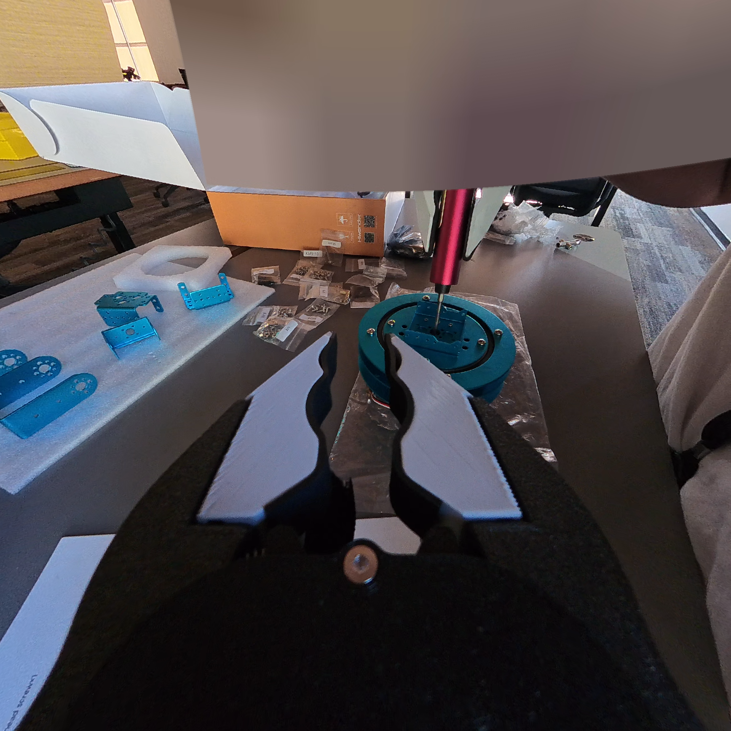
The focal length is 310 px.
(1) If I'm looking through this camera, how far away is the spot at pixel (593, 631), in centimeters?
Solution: 4.7 cm
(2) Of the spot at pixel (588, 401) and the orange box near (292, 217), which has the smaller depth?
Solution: The spot at pixel (588, 401)
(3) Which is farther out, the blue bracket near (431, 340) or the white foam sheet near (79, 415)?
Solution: The white foam sheet
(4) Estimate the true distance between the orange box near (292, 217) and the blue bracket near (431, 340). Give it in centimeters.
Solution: 37.6 cm
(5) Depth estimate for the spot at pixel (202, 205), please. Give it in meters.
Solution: 3.018 m
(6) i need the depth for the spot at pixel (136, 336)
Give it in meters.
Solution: 0.337 m
